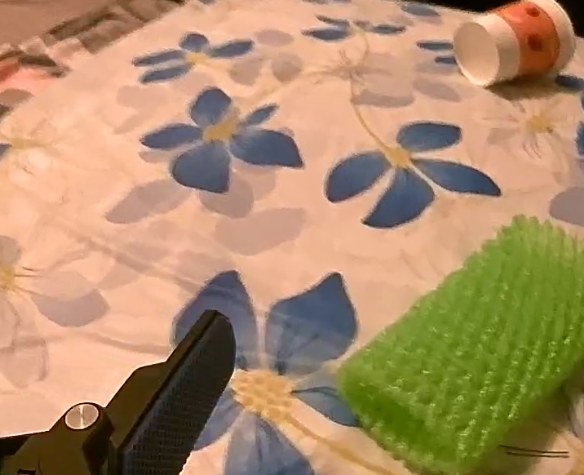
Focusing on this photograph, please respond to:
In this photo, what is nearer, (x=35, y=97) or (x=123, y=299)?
(x=123, y=299)

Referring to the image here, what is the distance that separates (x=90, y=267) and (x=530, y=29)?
34.5cm

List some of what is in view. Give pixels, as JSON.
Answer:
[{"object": "green net", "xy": [487, 353]}]

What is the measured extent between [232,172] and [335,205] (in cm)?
6.4

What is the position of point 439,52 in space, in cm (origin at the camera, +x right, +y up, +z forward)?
(12.9, 16.8, 41.6)

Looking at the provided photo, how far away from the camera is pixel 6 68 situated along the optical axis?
2.127 ft

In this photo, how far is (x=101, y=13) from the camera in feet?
2.652

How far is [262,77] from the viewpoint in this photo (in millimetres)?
371

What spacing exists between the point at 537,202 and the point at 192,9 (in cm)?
43.0

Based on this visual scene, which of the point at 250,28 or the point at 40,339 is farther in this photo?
the point at 250,28

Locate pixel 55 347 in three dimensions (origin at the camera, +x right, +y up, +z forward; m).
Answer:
(-0.103, -0.048, 0.192)

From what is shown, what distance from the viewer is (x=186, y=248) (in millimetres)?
236

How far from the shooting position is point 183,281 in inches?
8.67

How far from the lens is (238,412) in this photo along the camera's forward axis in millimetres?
173

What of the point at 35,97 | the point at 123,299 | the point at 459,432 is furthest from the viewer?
the point at 35,97

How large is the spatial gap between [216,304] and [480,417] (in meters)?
0.119

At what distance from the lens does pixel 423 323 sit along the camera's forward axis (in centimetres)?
16.1

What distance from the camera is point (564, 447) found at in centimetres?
15.0
